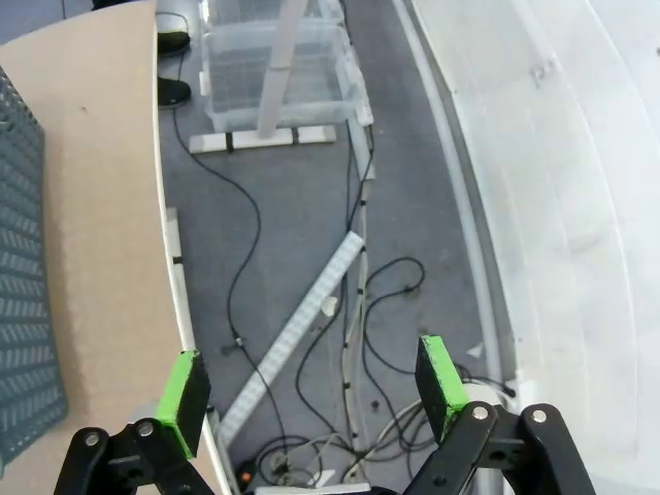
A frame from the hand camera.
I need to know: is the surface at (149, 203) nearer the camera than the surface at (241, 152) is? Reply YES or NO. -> YES.
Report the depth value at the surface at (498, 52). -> About 1.067 metres.
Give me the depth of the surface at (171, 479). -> About 0.072 metres.
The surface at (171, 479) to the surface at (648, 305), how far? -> About 1.068 metres.
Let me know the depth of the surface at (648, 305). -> About 0.708 metres.
